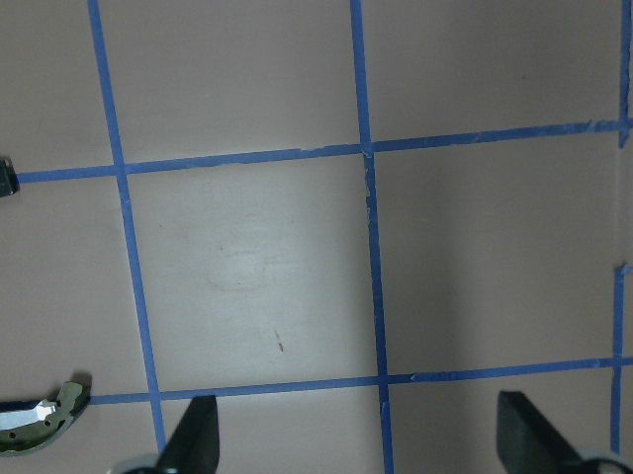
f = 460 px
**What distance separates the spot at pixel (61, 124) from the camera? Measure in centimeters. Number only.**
43.7

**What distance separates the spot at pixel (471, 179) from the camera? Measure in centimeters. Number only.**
44.2

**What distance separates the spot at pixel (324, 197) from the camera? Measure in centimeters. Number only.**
44.7

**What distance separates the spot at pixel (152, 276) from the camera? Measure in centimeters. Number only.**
46.3

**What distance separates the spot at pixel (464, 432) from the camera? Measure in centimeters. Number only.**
48.8

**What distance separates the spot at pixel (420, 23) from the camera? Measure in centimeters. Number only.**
41.8

